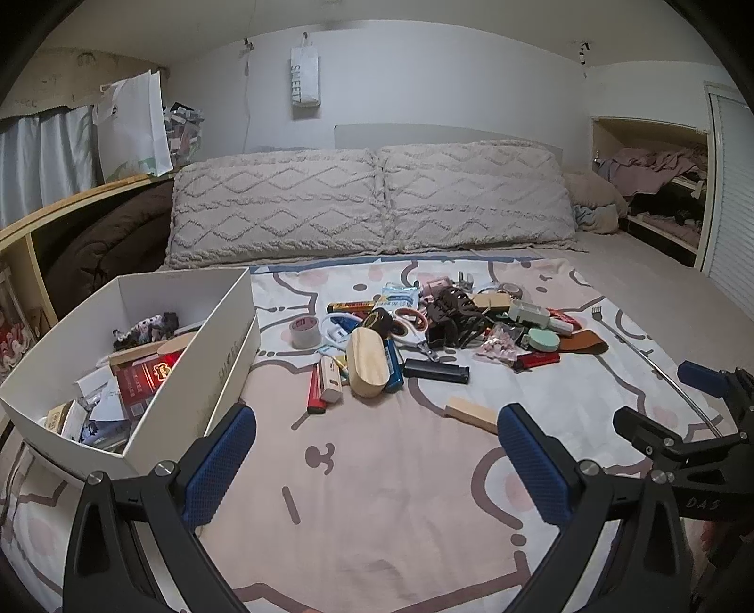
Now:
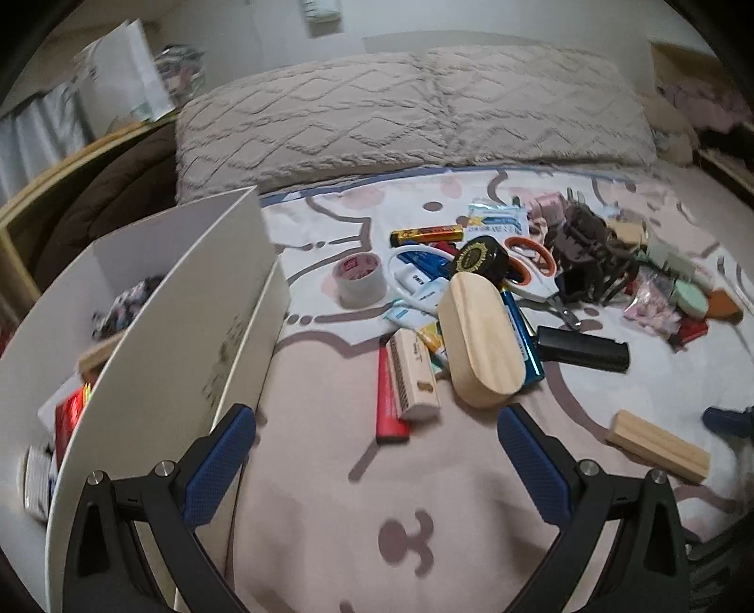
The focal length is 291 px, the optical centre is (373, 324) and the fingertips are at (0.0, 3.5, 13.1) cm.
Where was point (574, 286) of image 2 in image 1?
[437, 336]
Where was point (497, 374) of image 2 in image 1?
[371, 376]
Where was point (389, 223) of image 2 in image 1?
[329, 298]
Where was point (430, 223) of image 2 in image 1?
[355, 299]
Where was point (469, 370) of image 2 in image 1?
[355, 374]
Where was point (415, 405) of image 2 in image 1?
[327, 389]
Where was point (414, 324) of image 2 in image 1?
[332, 354]
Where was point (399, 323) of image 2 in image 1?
[324, 354]
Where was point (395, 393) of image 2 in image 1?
[318, 387]
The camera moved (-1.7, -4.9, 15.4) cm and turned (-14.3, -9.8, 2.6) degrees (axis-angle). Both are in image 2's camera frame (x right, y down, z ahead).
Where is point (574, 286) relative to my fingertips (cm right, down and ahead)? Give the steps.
Same point in image 1: (437, 336)
Lens distortion: too large to triangulate
Depth by eye ≈ 18.4 cm
Right of the camera ≈ 15.5 cm
Down from the camera ≈ -2.9 cm
From the fingertips = (right, down, depth) - fingertips = (15.5, -2.9, 18.4) - (0.0, 3.5, 13.1) = (15.5, -6.4, 5.3) cm
Is that point where the fingertips would close? no
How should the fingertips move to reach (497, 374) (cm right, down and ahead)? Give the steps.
Same point in image 1: (371, 376)
Lens distortion: too large to triangulate
Depth by eye ≈ 14.4 cm
Right of the camera ≈ 6.6 cm
Down from the camera ≈ 2.7 cm
From the fingertips = (right, down, depth) - fingertips = (6.6, 2.7, 14.4) - (0.0, 3.5, 13.1) = (6.6, -0.8, 1.3) cm
Is that point where the fingertips would close? no
